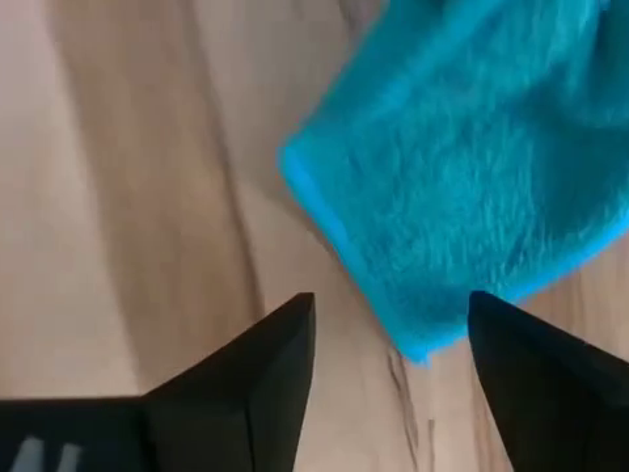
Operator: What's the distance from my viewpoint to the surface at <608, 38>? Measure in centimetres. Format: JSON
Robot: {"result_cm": 9.2}
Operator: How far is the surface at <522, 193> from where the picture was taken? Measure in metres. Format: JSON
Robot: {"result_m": 0.103}
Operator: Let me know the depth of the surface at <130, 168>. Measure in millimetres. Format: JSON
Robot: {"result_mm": 123}
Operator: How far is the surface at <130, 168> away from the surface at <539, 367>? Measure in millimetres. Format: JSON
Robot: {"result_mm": 113}
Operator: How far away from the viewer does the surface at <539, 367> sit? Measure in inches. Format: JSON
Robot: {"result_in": 2.7}
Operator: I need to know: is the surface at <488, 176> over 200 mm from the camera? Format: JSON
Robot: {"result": false}
